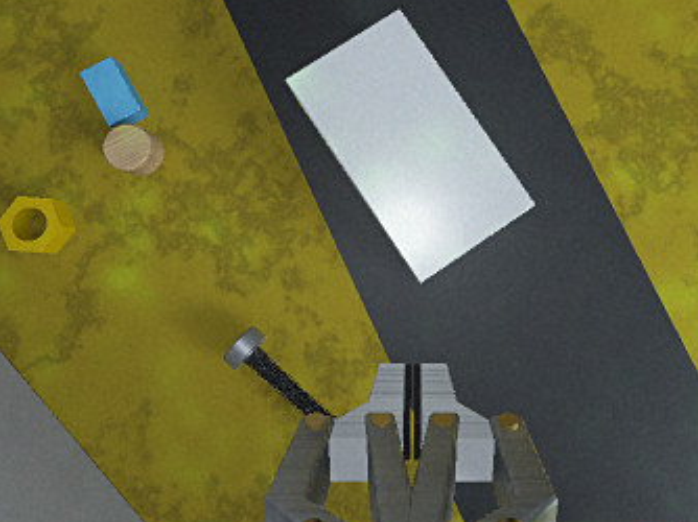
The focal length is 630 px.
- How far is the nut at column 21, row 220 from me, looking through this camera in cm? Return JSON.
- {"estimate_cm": 49.3}
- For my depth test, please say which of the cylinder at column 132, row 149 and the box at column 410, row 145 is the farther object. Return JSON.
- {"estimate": "cylinder"}
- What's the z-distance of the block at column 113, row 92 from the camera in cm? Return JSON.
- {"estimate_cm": 48.1}
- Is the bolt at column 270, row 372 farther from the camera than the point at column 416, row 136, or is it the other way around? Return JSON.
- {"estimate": "bolt at column 270, row 372"}
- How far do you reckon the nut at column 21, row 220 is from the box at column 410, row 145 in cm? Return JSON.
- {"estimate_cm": 29.1}
